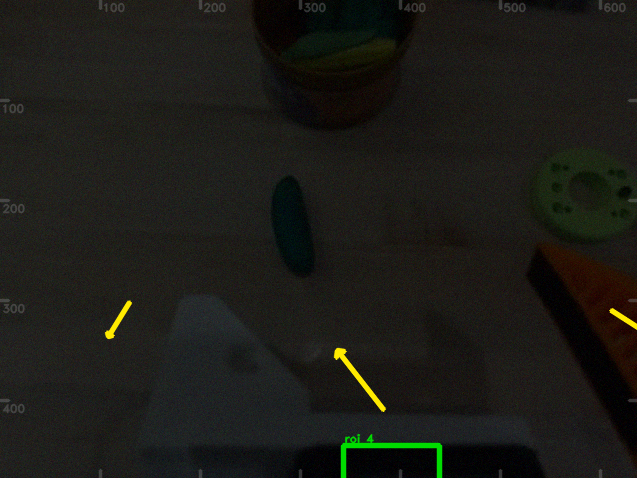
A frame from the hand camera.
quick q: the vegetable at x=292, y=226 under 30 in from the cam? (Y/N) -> Y
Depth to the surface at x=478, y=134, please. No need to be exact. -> About 19 in
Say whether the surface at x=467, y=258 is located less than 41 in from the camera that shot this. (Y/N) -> Y
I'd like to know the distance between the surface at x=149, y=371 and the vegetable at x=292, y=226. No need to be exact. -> About 7 in
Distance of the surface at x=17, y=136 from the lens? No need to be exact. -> About 18 in
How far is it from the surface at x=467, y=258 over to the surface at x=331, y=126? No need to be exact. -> About 7 in
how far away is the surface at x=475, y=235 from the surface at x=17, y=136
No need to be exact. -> About 18 in
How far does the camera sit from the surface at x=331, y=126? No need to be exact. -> About 18 in
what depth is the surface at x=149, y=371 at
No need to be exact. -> About 16 in
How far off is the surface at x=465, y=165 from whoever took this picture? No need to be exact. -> About 18 in
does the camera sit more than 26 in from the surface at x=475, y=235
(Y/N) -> N
